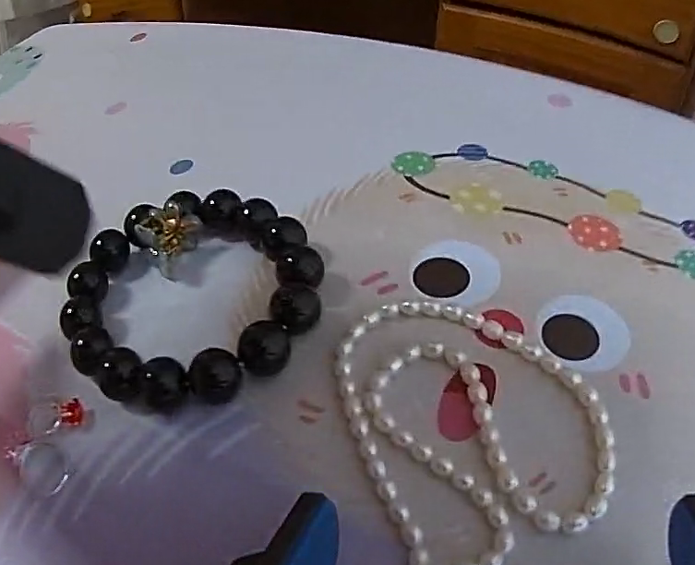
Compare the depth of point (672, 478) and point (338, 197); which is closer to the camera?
Point (672, 478)

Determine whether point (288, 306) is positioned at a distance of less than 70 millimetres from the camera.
No

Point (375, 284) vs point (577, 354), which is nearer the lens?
Point (577, 354)

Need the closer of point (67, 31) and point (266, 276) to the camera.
Point (266, 276)

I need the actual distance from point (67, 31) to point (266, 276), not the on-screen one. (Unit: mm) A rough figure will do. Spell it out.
Three hundred eighty-seven millimetres

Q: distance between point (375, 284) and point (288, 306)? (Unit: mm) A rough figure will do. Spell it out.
Thirty-three millimetres

